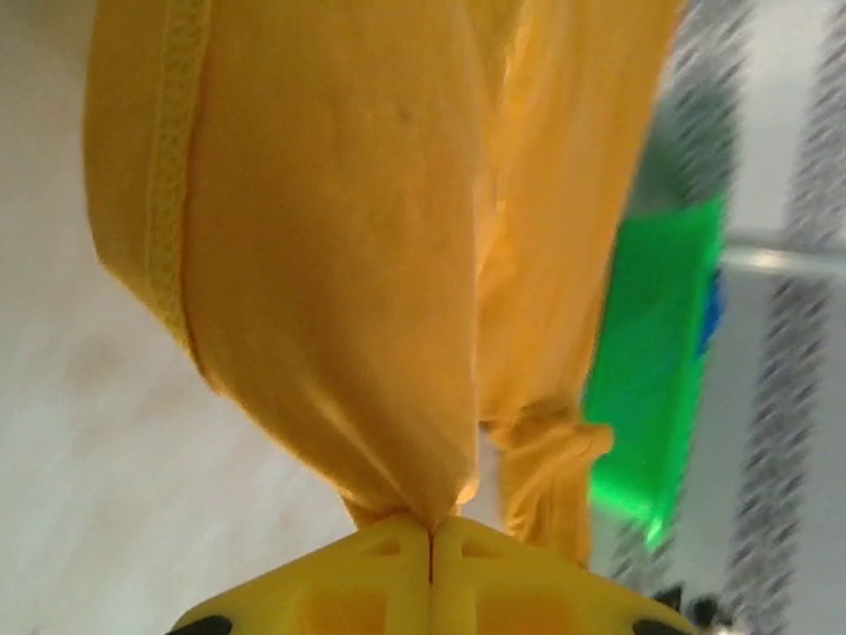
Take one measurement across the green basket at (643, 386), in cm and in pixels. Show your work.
Real size ≈ 32.0 cm
Edge pixels: (618, 516), (678, 210)
Size in pixels = √((678 − 618)² + (516 − 210)²) = 312 px
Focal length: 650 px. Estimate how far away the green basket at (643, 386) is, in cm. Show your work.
Distance from the camera = focal length × real size / size in pixels = 650 × 32.0 / 312 = 66.7 cm
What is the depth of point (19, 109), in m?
0.13
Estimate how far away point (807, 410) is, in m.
0.82
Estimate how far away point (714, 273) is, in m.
0.69
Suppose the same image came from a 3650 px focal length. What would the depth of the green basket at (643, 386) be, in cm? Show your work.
Distance from the camera = focal length × real size / size in pixels = 3650 × 32.0 / 312 = 374.4 cm
